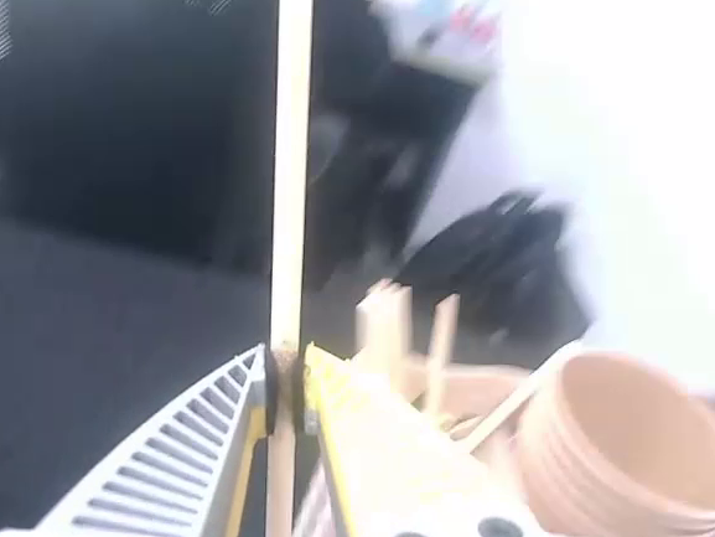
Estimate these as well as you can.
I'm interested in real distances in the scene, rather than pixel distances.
Q1. Judging from the image, how far is the spot at pixel (214, 202) from the spot at pixel (602, 45)?
A1. 795 millimeters

Q2. Judging from the image, how far is the spot at pixel (100, 412) from the spot at pixel (188, 316)?
A2. 115 millimeters

Q3. Judging from the image, how far is the spot at pixel (76, 93) from the spot at pixel (210, 185)?
A3. 163 millimeters

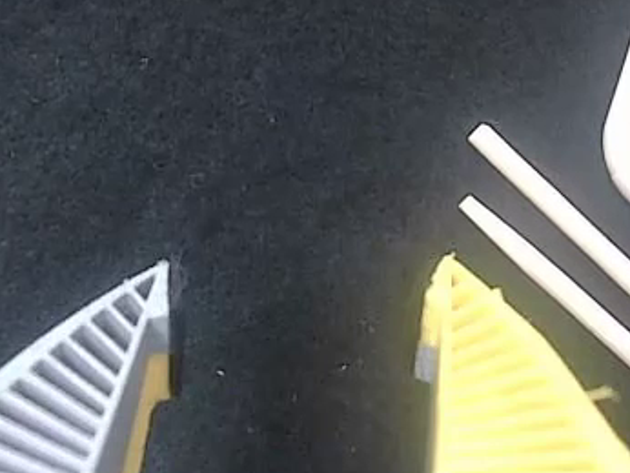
Q4. Judging from the image, how far is the spot at pixel (6, 110) from the spot at pixel (596, 461)?
A4. 134 millimeters

Q5. Judging from the image, how far is the spot at pixel (357, 439) from the spot at pixel (354, 259)?
A5. 38 millimeters

Q6. Judging from the image, how far is the spot at pixel (512, 233) from the spot at pixel (545, 379)?
A6. 88 millimeters

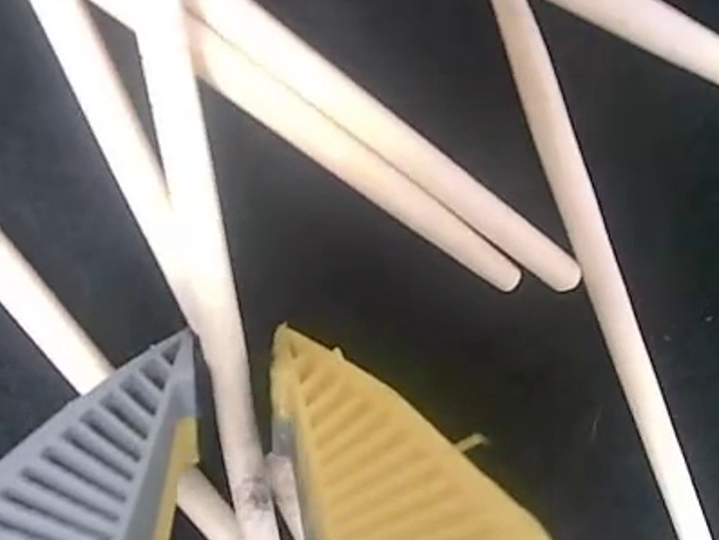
Q7. Judging from the image, how far is the spot at pixel (642, 196) from the spot at pixel (341, 479)?
A7. 78 millimeters

Q8. Judging from the image, how far is the spot at pixel (656, 524) from the spot at pixel (118, 405)?
A8. 116 millimeters

Q9. Judging from the image, how far is the spot at pixel (640, 243) from the spot at pixel (178, 66)?
A9. 86 millimeters

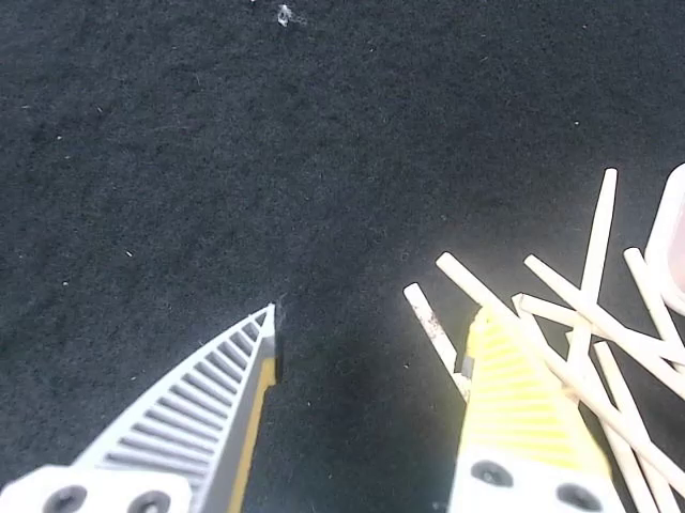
Q10. Judging from the image, how far is the spot at pixel (367, 331) from the spot at pixel (651, 127)?
A10. 157 millimeters

Q11. Judging from the image, how far is the spot at pixel (349, 405) from the spot at pixel (214, 238)?
A11. 74 millimeters

Q12. Judging from the image, how far is the spot at pixel (165, 18) from the spot at pixel (131, 179)?
A12. 74 millimeters

